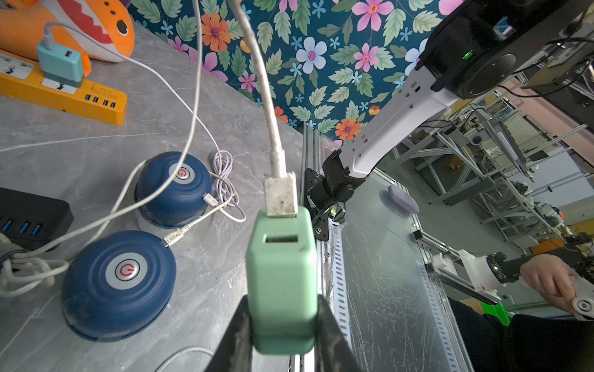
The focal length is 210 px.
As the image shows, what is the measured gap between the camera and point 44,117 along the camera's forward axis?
1.005 ft

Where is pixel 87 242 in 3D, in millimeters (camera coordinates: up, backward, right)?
(-65, -262, -252)

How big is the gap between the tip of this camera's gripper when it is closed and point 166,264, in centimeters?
16.2

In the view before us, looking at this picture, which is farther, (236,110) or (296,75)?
(296,75)

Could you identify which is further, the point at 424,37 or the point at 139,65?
the point at 424,37

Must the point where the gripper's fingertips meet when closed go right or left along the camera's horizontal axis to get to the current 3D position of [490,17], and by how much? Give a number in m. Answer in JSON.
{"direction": "right", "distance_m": 0.249}

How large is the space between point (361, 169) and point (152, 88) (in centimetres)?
46.6

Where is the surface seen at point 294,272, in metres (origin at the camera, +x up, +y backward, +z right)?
(-0.027, -0.071, 0.002)

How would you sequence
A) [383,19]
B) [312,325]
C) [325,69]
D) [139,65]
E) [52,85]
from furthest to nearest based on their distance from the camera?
[325,69]
[383,19]
[139,65]
[52,85]
[312,325]

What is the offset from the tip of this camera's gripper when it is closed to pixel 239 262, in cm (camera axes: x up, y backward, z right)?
(-7.0, -26.3, -8.3)

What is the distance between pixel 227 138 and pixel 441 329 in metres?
0.74

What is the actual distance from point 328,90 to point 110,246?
2.125 feet

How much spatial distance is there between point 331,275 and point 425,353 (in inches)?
11.85

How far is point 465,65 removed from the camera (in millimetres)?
253

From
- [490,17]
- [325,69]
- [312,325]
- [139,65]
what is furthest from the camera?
[325,69]

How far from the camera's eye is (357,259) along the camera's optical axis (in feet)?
1.73

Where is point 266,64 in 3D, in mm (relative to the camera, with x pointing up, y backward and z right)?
(347, -626, -63)

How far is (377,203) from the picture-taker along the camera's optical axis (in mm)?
736

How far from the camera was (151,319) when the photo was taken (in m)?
0.19

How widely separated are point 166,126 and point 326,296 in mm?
455

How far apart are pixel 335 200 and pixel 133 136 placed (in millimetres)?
402

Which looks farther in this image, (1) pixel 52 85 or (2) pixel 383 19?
(2) pixel 383 19

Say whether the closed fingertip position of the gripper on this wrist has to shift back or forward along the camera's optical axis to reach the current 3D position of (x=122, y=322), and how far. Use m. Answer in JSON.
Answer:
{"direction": "forward", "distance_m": 0.075}

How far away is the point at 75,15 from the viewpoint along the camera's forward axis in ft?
1.10

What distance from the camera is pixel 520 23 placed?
225 mm

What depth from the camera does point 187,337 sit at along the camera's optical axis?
0.888 ft

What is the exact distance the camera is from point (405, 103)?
0.31m
